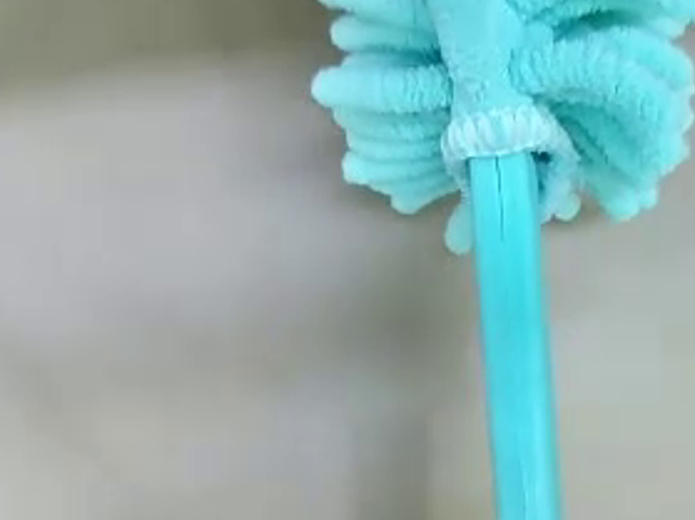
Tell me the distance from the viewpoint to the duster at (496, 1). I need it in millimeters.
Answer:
I'd estimate 127 mm.
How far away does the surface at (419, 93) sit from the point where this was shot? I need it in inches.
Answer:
Its depth is about 5.4 in.
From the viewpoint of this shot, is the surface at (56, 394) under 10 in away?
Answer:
Yep.
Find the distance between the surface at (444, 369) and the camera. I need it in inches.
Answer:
Its depth is about 8.4 in.
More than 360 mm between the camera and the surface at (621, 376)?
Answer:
Nope.
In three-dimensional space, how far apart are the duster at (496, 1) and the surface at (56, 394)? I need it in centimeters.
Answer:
Roughly 14.5 cm.
